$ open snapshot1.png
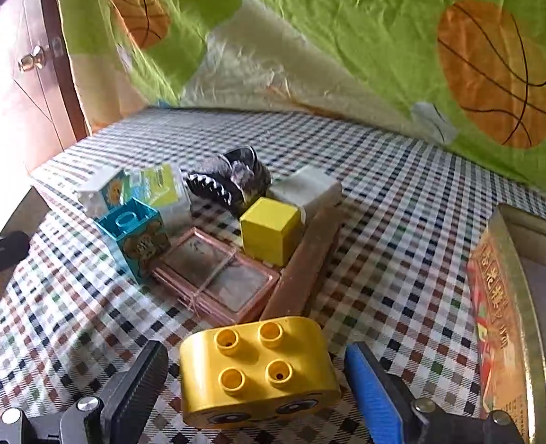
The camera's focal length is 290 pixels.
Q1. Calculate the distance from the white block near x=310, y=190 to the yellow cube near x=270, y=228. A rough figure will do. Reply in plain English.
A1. The actual distance between the white block near x=310, y=190 and the yellow cube near x=270, y=228 is close to 6 centimeters.

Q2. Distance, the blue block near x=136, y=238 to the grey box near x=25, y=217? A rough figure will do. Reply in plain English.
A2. The blue block near x=136, y=238 and the grey box near x=25, y=217 are 8 centimeters apart.

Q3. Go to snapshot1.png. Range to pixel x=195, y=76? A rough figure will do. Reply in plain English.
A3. From where the picture was taken, pixel x=195, y=76 is about 41 centimeters away.

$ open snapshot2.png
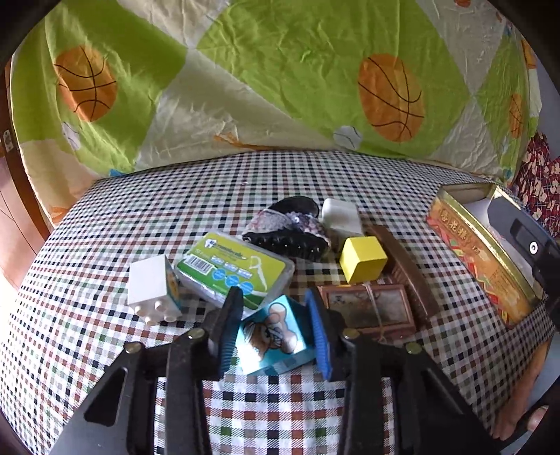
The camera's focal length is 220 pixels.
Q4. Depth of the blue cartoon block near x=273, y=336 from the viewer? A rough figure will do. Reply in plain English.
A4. Relative to the camera, the blue cartoon block near x=273, y=336 sits at a depth of 10 centimeters.

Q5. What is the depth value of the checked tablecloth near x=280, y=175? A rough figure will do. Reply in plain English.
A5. The checked tablecloth near x=280, y=175 sits 30 centimeters from the camera.

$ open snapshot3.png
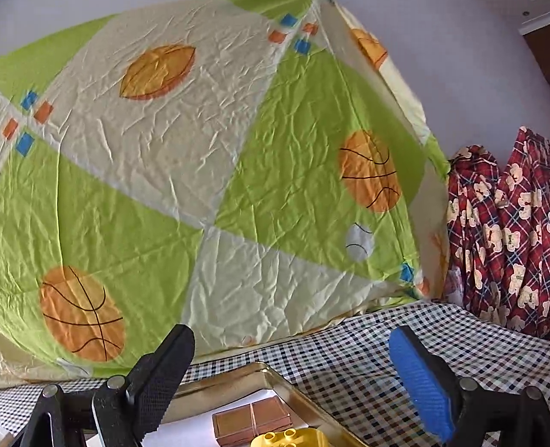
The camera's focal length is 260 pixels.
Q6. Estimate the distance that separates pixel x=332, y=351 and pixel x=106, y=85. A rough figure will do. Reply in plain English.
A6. The segment joining pixel x=332, y=351 and pixel x=106, y=85 has a length of 59 centimeters.

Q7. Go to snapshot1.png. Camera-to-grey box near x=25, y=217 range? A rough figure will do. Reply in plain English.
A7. The grey box near x=25, y=217 sits 13 centimeters from the camera.

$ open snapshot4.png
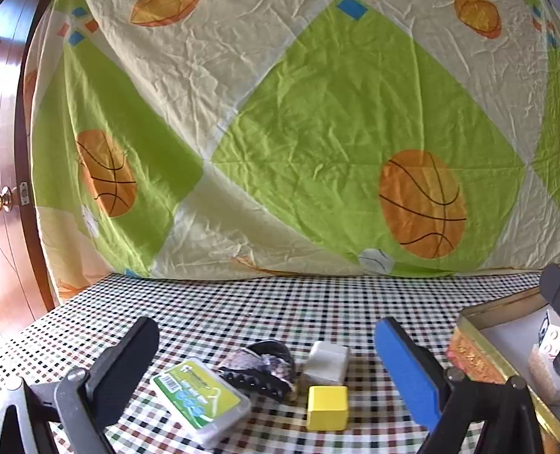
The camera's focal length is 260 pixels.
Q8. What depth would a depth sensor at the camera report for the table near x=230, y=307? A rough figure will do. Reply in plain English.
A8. Along the camera's viewing axis, the table near x=230, y=307 is 35 centimeters out.

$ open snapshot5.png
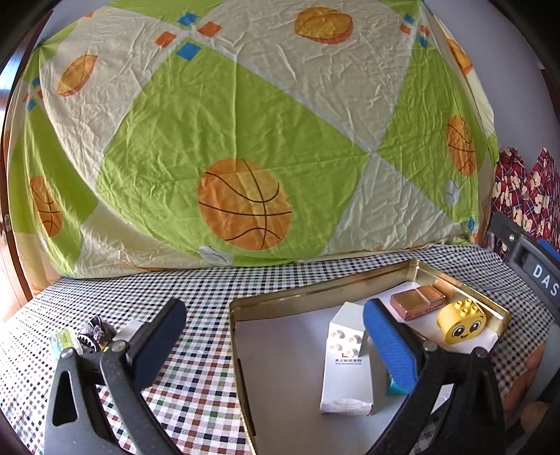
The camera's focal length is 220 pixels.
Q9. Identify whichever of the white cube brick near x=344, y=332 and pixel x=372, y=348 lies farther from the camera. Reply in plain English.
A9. Checking the white cube brick near x=344, y=332 against pixel x=372, y=348, the farther from the camera turns out to be pixel x=372, y=348.

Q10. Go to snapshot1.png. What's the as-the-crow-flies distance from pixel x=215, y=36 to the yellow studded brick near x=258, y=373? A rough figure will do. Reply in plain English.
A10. In the real scene, pixel x=215, y=36 and the yellow studded brick near x=258, y=373 are separated by 43 centimeters, point to point.

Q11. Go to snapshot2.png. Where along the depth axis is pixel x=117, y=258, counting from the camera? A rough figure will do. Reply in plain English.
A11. From the look of it, pixel x=117, y=258 is 18 centimeters from the camera.

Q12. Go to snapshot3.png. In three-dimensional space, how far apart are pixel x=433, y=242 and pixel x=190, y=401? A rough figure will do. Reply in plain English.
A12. The distance of pixel x=433, y=242 from pixel x=190, y=401 is about 59 centimeters.

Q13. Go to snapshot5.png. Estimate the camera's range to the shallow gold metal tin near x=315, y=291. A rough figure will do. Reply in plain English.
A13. Looking through the camera, the shallow gold metal tin near x=315, y=291 is about 25 centimeters away.

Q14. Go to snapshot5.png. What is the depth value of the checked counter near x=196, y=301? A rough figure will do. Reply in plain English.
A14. From the look of it, the checked counter near x=196, y=301 is 32 centimeters from the camera.

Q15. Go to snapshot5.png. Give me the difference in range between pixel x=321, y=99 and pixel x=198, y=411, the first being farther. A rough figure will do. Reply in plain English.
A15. The range offset of pixel x=321, y=99 beyond pixel x=198, y=411 is 17 centimeters.

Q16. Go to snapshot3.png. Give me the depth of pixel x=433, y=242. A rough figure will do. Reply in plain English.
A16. The depth of pixel x=433, y=242 is 55 centimeters.

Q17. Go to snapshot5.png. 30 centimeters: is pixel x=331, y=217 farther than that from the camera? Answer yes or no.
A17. Yes.

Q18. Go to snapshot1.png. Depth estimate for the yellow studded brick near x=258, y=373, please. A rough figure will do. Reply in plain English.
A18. In camera coordinates, the yellow studded brick near x=258, y=373 has a depth of 9 centimeters.

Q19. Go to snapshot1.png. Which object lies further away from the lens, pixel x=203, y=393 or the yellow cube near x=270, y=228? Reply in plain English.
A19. Of pixel x=203, y=393 and the yellow cube near x=270, y=228, the more distant from the viewpoint is the yellow cube near x=270, y=228.

